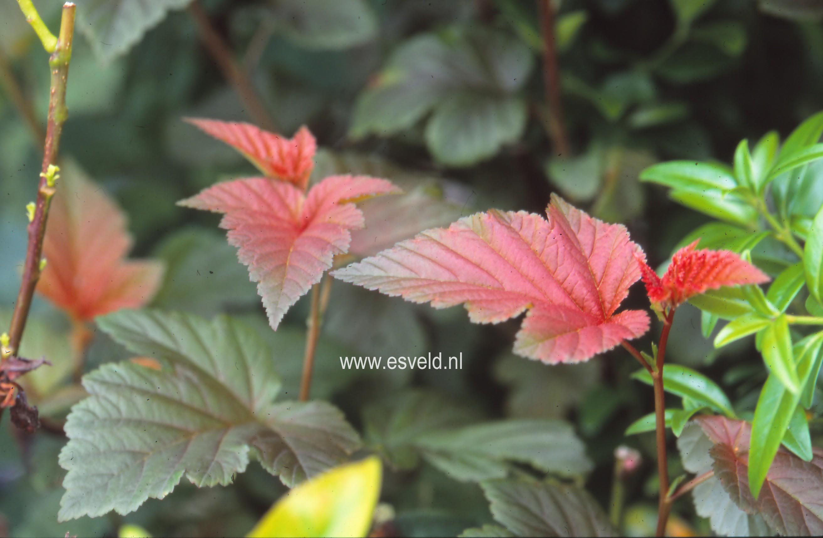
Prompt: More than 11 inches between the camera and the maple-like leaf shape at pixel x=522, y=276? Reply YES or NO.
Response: NO

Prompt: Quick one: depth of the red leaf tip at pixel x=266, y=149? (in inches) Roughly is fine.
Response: 9 inches

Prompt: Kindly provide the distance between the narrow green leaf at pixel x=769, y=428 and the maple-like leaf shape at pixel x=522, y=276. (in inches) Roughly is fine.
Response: 2 inches

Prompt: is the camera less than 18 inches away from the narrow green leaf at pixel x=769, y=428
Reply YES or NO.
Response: YES

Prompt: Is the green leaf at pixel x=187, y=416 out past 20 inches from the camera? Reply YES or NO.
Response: NO

